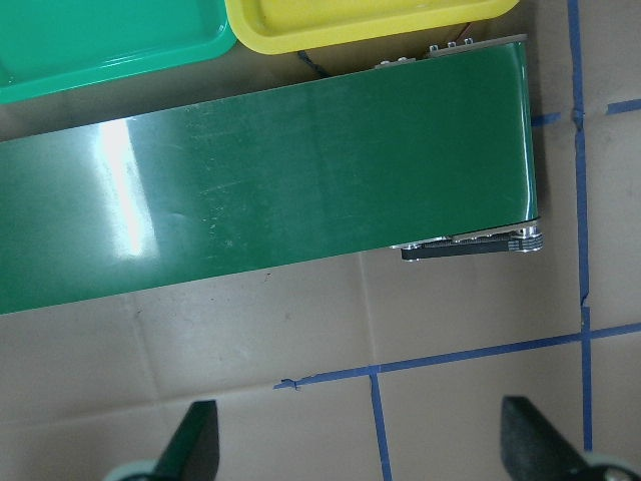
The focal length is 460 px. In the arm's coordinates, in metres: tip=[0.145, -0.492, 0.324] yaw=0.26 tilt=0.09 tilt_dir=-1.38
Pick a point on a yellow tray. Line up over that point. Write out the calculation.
Yellow tray: pixel (270, 25)
Going straight down, the gripper lands at: (338, 254)
Gap right in the picture ≈ -0.060 m
Gap up in the picture ≈ 0.207 m
Picture right, in the arm's axes = (cos(yaw), sin(yaw)) = (cos(0.26), sin(0.26)) = (0.966, 0.257)
Picture up, in the arm's axes = (-sin(yaw), cos(yaw)) = (-0.257, 0.966)
Move = gap right · picture right + gap up · picture up = -0.060 · (0.966, 0.257) + 0.207 · (-0.257, 0.966) = (-0.111, 0.185) m
Goal = tip + move = (0.145, -0.492) + (-0.111, 0.185) = (0.034, -0.307) m
Length of the move = √((-0.111)² + 0.185²) = 0.216 m
Lined up before moving (within 0.02 m)? 0.216 ≥ 0.02, so no
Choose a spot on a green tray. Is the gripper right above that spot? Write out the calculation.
Green tray: pixel (65, 44)
Going straight down, the gripper lands at: (338, 254)
Gap right in the picture ≈ -0.253 m
Gap up in the picture ≈ 0.193 m
Picture right, in the arm's axes = (cos(yaw), sin(yaw)) = (cos(0.26), sin(0.26)) = (0.966, 0.257)
Picture up, in the arm's axes = (-sin(yaw), cos(yaw)) = (-0.257, 0.966)
Move = gap right · picture right + gap up · picture up = -0.253 · (0.966, 0.257) + 0.193 · (-0.257, 0.966) = (-0.294, 0.121) m
Goal = tip + move = (0.145, -0.492) + (-0.294, 0.121) = (-0.149, -0.371) m
Length of the move = √((-0.294)² + 0.121²) = 0.318 m
Lined up (within 0.02 m)? 0.318 ≥ 0.02, so no
